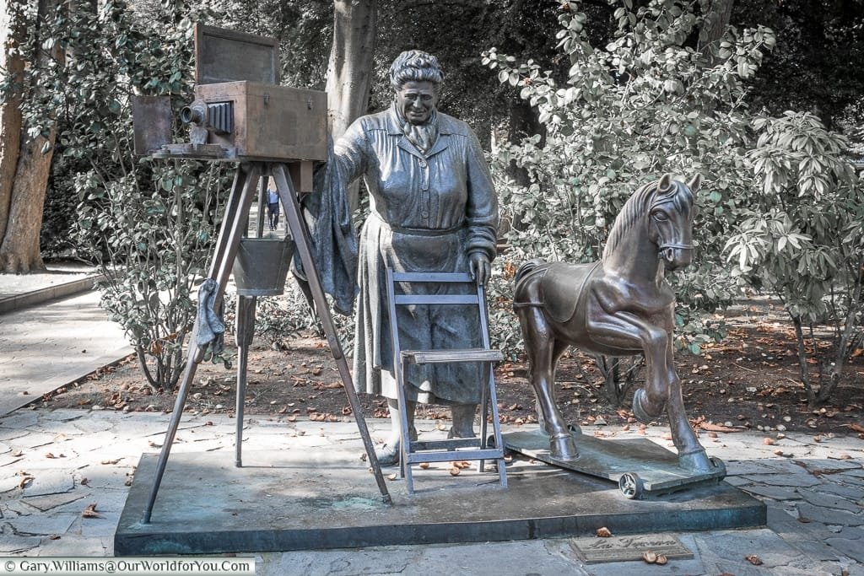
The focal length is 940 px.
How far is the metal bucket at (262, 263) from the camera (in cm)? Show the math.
Edges: (232, 268), (289, 267)
Physical size ≈ 27.9 cm
Apparent size = √((289 − 232)² + (268 − 267)²) = 57 px
Depth = focal length × physical size ÷ apparent size = 940 × 27.9 ÷ 57 = 460.1 cm
